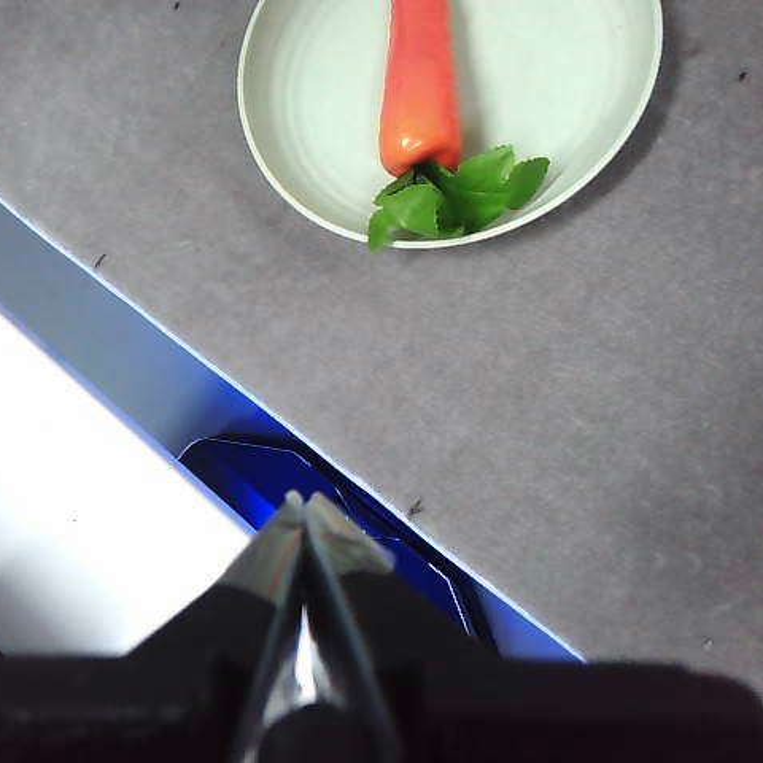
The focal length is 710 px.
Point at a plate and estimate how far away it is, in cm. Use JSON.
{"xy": [557, 75], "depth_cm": 35.1}
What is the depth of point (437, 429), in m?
0.336
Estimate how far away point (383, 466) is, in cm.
33.9
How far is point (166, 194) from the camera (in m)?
0.400
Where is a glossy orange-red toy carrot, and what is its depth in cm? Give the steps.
Pixel: (418, 126)
Edge pixels: (385, 88), (455, 88)
Size in the image = 455 - 385 = 70 px
Real size: about 3.2 cm
Distance = focal length * real size / size in the image = 710 * 3.2 / 70 = 32.5 cm
